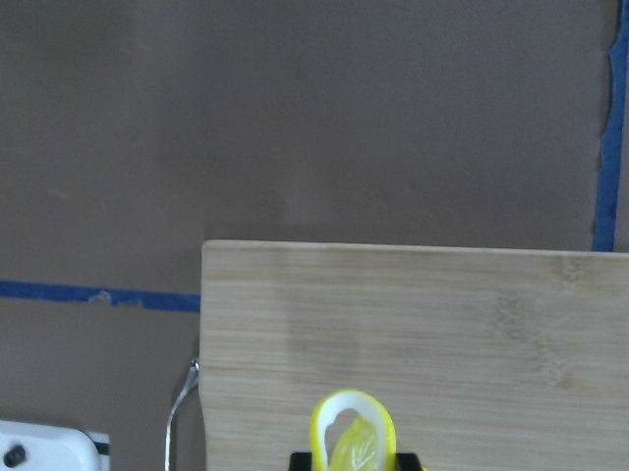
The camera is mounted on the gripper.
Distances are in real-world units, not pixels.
1. How distant is point (328, 310) from point (32, 134)?
They're about 20.2 centimetres apart.
2. Tell me if point (96, 330) is nearer to the camera than 20 centimetres. Reply YES or NO.
NO
3. what is distance between point (424, 198) and point (96, 330)
Looks like 20.5 centimetres.
4. Check: point (399, 331) nearer than 10 centimetres to camera? Reply YES or NO.
NO
5. Point (296, 310) is how far from the camera?
About 24.4 centimetres.
6. Checking: how far is point (424, 198) from my camera right now?
Roughly 24.5 centimetres.
7. Tell me the distance between point (256, 187) and point (399, 331).
Approximately 11.0 centimetres.
8. Estimate the distance between the camera and point (32, 134).
It's roughly 26.8 centimetres from the lens.
